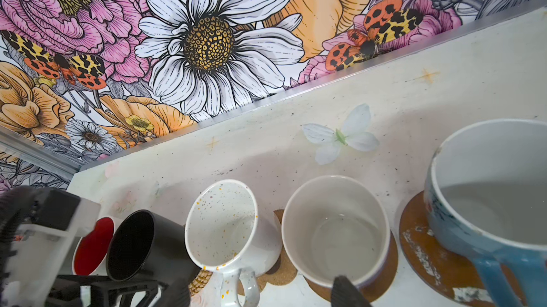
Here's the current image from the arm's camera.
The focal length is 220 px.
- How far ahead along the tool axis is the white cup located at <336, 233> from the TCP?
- 13.2 centimeters
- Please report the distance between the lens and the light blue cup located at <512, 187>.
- 17.6 centimeters
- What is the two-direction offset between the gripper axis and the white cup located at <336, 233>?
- right by 9.2 centimeters; down by 9.4 centimeters
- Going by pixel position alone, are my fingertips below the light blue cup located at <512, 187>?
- yes
